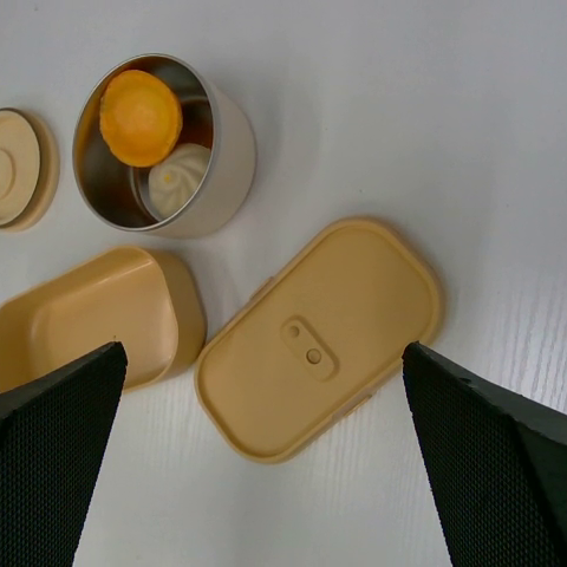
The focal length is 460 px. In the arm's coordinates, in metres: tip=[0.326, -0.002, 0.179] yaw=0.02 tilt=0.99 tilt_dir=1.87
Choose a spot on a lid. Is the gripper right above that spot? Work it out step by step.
Lid: at (324, 333)
Where the gripper would land: (360, 332)
Offset right in the image: about -0.024 m
Offset up in the image: about -0.002 m
Image right, in the arm's axes = (cos(yaw), sin(yaw)) = (cos(0.02), sin(0.02)) = (1.000, 0.020)
Image up, in the arm's axes = (-sin(yaw), cos(yaw)) = (-0.020, 1.000)
Move = offset right * image right + offset up * image up = -0.024 * (1.000, 0.020) + (-0.002) * (-0.020, 1.000) = (-0.024, -0.002) m
New position = tip + move = (0.326, -0.002) + (-0.024, -0.002) = (0.302, -0.004) m
Distance to move = sqrt((-0.024)^2 + (-0.002)^2) = 0.024 m
Lined up (within 0.02 m)? 0.024 >= 0.02, so no
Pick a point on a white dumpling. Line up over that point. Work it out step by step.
White dumpling: at (176, 176)
Where the gripper would land: (360, 332)
Offset right in the image: about -0.115 m
Offset up in the image: about 0.103 m
Image right, in the arm's axes = (cos(yaw), sin(yaw)) = (cos(0.02), sin(0.02)) = (1.000, 0.020)
Image up, in the arm's axes = (-sin(yaw), cos(yaw)) = (-0.020, 1.000)
Move = offset right * image right + offset up * image up = -0.115 * (1.000, 0.020) + 0.103 * (-0.020, 1.000) = (-0.117, 0.101) m
New position = tip + move = (0.326, -0.002) + (-0.117, 0.101) = (0.209, 0.099) m
Distance to move = sqrt((-0.117)^2 + 0.101^2) = 0.155 m
Lined up already (within 0.02 m)? 0.155 >= 0.02, so no
